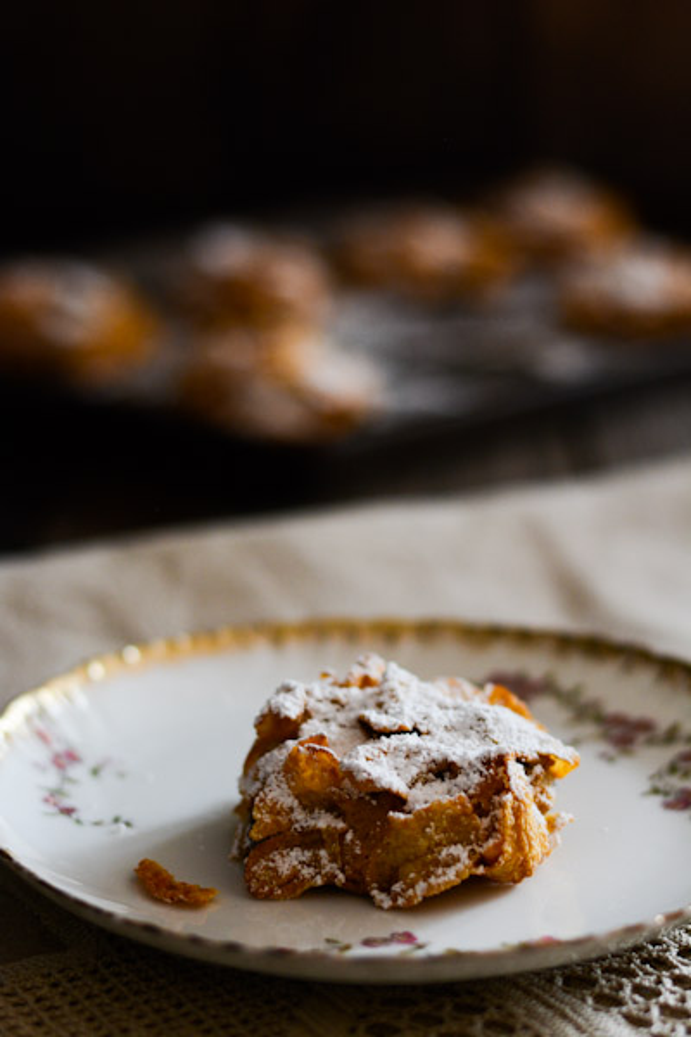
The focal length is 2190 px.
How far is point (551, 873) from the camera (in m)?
0.441
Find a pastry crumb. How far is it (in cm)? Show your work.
Position in the image: (171, 885)
Edge pixels: (135, 870), (209, 903)
Apparent span = √((209 − 135)² + (903 − 870)²) = 81 px
True span ≈ 1.6 cm
Distance from the camera = focal length × true span ÷ apparent span = 2190 × 1.6 ÷ 81 = 43.3 cm
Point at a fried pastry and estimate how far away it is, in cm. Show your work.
Position in the image: (394, 787)
Edge pixels: (242, 797), (577, 763)
Apparent span = √((577 − 242)² + (797 − 763)²) = 337 px
True span ≈ 6.8 cm
Distance from the camera = focal length × true span ÷ apparent span = 2190 × 6.8 ÷ 337 = 44.2 cm
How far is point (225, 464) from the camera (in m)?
0.862
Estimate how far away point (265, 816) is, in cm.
43.9
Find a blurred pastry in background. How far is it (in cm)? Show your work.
Position in the image: (278, 384)
Edge pixels: (185, 374), (380, 396)
Apparent span = √((380 − 185)² + (396 − 374)²) = 196 px
True span ≈ 8.1 cm
Distance from the camera = focal length × true span ÷ apparent span = 2190 × 8.1 ÷ 196 = 90.5 cm
